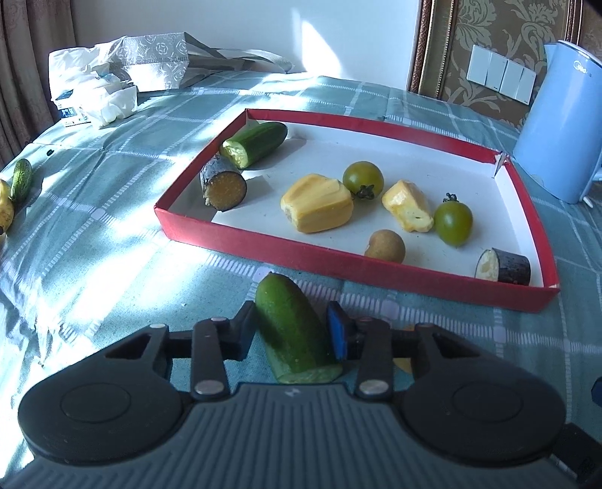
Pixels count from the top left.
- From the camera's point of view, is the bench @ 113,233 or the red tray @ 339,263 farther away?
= bench
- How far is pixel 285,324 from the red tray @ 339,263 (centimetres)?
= 5.9
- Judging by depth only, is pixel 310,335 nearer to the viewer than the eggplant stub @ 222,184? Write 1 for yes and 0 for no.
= 1
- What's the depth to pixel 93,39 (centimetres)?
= 69.0
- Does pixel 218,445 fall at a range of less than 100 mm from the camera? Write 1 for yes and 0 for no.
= 1
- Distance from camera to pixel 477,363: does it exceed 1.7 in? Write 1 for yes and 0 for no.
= 1
